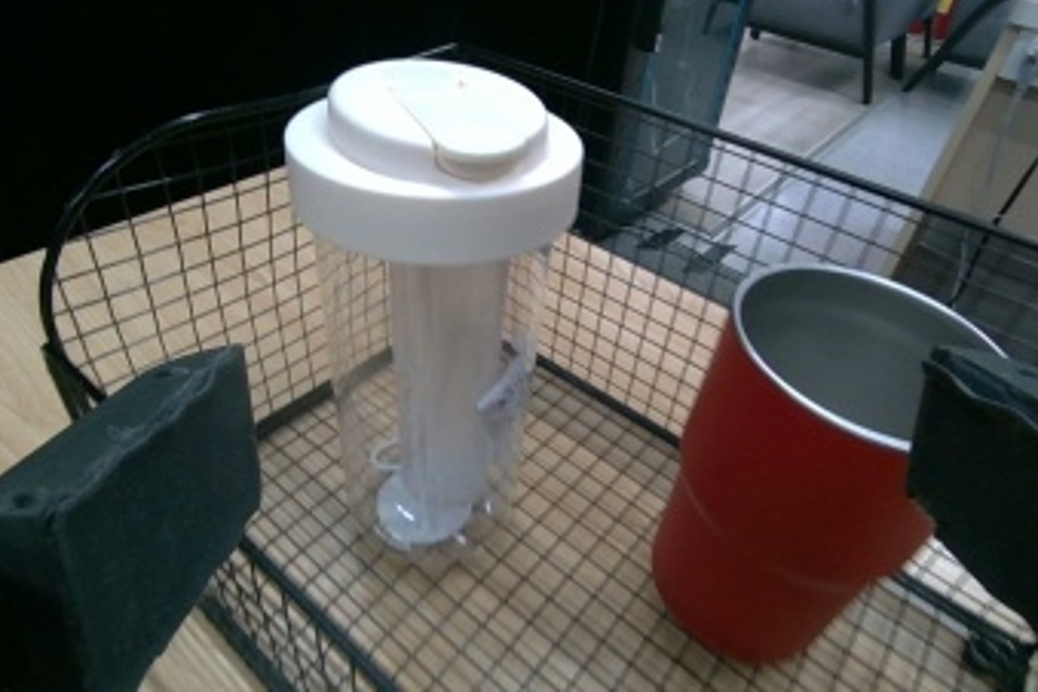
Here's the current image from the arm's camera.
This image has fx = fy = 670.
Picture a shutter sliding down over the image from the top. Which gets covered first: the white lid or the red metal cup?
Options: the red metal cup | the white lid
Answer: the white lid
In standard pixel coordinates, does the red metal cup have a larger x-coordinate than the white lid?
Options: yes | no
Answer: yes
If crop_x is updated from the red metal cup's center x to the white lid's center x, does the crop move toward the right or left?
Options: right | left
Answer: left
